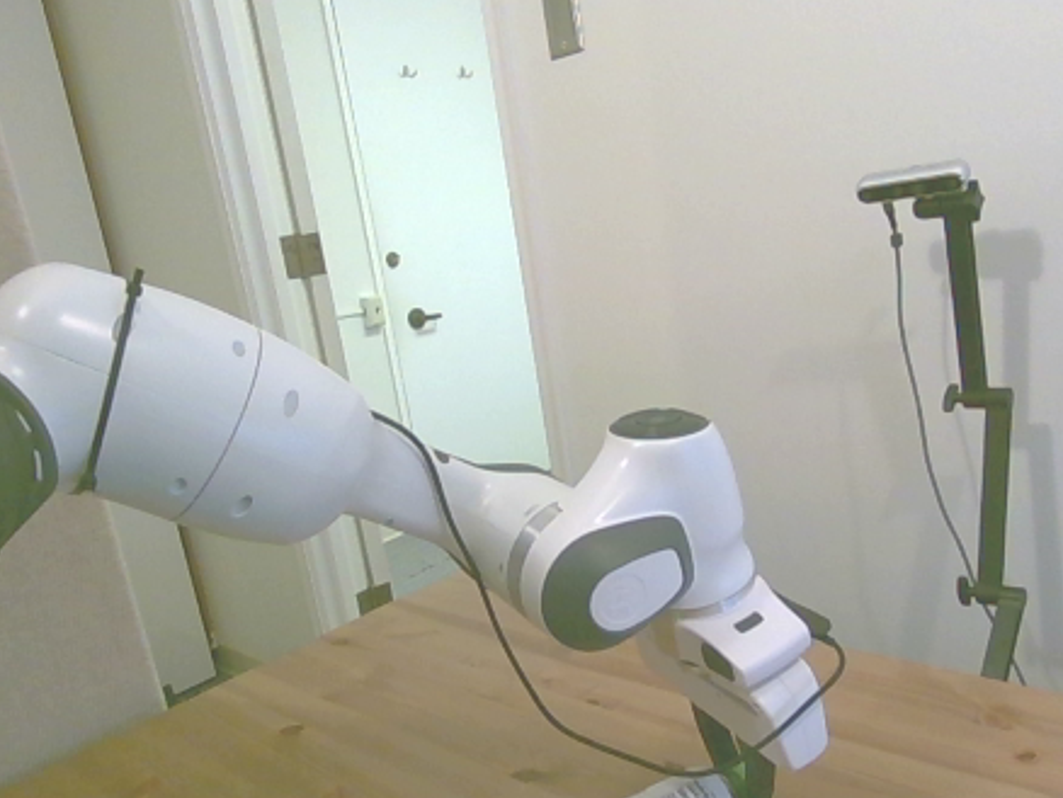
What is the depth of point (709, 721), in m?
0.77
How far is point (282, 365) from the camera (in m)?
0.47
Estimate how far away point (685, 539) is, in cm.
62.4
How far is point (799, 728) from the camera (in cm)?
65.4
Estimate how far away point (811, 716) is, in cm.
65.8
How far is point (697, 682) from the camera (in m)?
0.74
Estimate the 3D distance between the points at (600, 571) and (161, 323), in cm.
28.3
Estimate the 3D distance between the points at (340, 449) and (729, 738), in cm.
44.8
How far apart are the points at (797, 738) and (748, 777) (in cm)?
11.4
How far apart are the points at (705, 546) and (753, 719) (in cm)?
13.6
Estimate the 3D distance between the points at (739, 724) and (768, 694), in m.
0.07
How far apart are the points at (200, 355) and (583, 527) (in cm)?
25.2
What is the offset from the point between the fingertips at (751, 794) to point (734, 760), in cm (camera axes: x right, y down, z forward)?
-1.3, -2.6, 0.6
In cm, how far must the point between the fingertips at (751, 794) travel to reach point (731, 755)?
3.5
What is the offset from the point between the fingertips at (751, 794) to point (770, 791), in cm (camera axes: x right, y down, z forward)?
1.1, -1.3, -3.2
